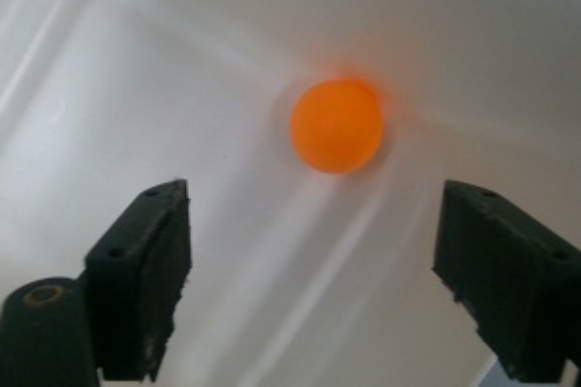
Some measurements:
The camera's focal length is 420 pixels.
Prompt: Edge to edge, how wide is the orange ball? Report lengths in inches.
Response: 1.5 inches

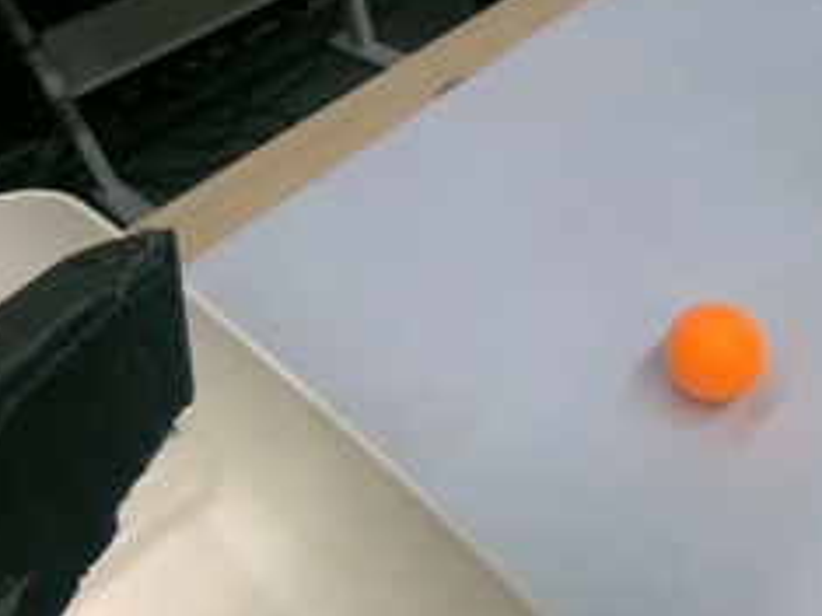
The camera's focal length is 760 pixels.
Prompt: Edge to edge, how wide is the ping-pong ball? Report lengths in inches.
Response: 1.5 inches

